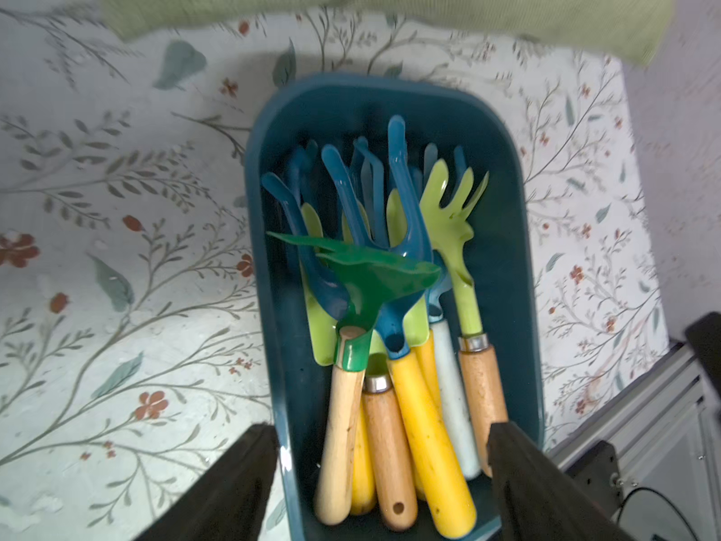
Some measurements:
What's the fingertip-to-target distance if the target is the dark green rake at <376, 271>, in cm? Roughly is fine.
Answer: 7 cm
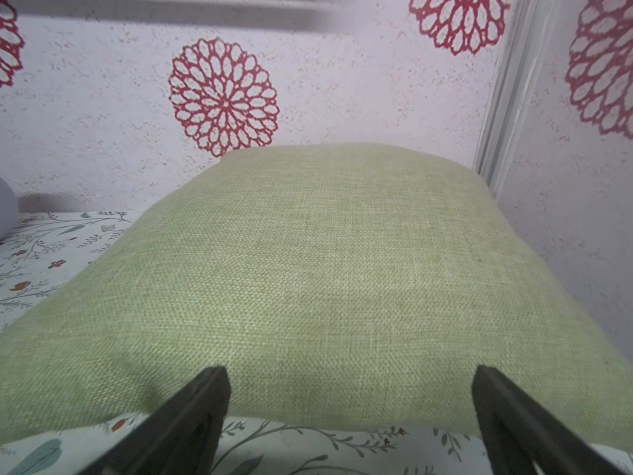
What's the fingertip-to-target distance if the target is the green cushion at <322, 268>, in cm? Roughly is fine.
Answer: 8 cm
